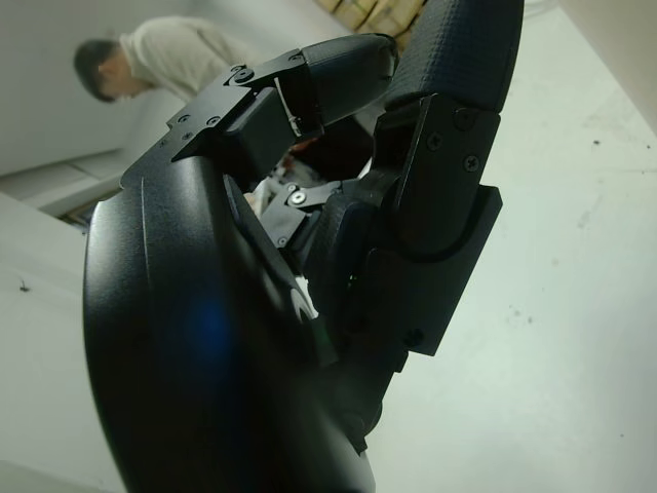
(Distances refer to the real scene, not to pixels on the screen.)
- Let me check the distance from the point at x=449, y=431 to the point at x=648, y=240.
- 16 cm
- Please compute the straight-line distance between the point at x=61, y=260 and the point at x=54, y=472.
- 134 cm
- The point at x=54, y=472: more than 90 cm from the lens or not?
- yes
